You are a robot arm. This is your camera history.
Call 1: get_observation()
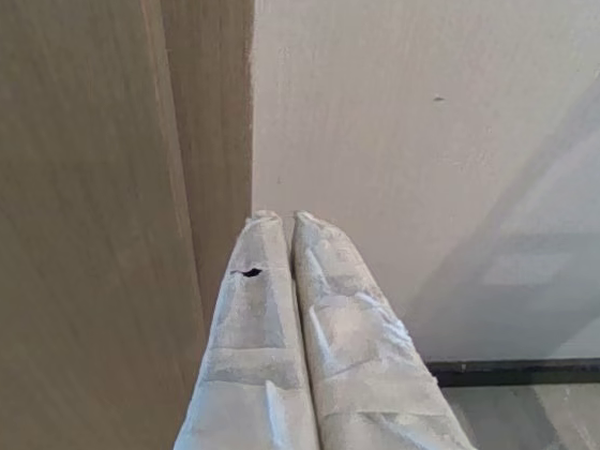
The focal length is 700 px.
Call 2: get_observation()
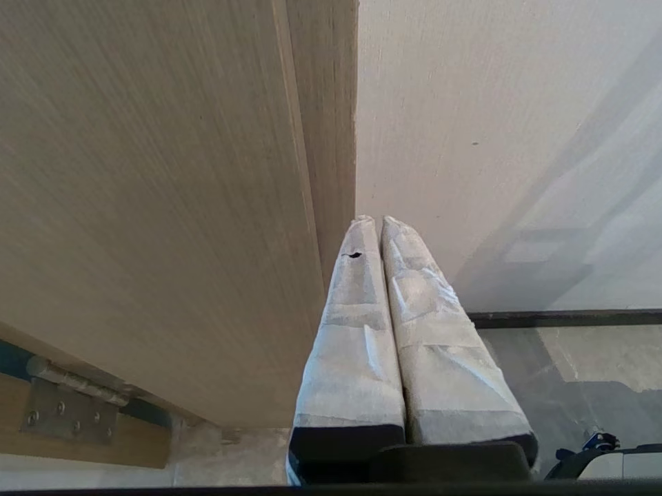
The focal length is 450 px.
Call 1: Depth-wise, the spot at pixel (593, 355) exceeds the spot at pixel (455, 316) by 4.3 inches.
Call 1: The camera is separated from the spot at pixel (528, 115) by 15.7 inches.
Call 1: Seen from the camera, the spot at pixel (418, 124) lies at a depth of 15.7 inches.
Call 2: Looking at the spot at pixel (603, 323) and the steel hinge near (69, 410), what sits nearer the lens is the steel hinge near (69, 410).
